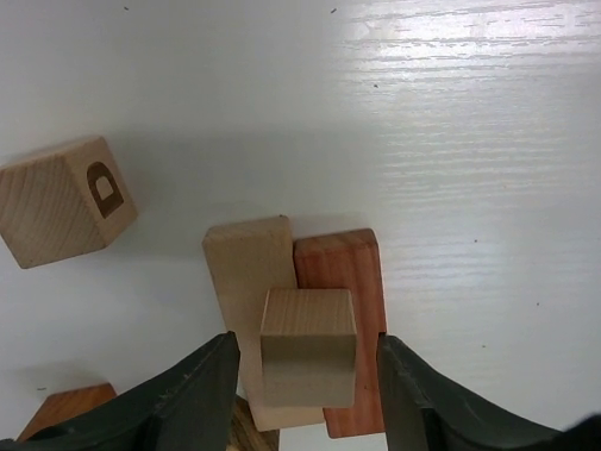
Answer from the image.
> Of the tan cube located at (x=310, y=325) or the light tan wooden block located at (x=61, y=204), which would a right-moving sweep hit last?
the tan cube
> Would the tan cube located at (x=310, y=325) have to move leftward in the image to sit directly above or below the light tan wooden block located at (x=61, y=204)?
yes
